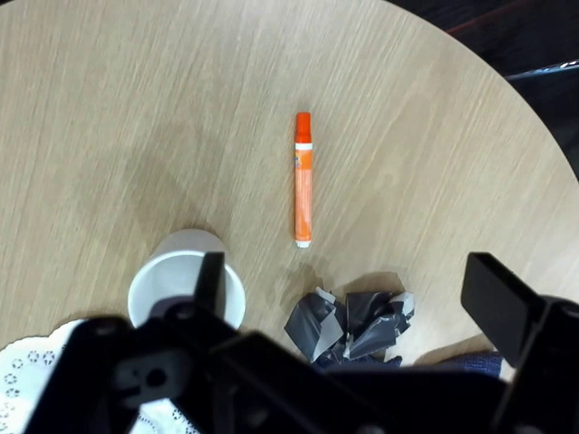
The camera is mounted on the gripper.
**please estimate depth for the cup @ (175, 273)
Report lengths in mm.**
About 414 mm.

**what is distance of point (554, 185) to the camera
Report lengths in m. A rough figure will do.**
About 0.50 m.

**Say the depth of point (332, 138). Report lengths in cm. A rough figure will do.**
About 43 cm.

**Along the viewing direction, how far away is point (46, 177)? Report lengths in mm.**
About 389 mm.

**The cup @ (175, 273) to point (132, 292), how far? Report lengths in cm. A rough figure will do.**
About 8 cm.

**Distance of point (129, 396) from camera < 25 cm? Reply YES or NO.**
YES.

